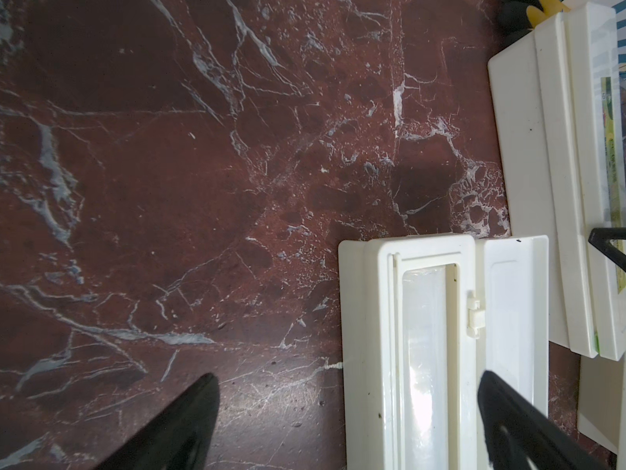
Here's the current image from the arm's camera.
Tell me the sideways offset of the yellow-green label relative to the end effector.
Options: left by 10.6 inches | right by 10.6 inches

right by 10.6 inches

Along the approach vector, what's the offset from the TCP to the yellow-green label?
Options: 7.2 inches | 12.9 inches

7.2 inches

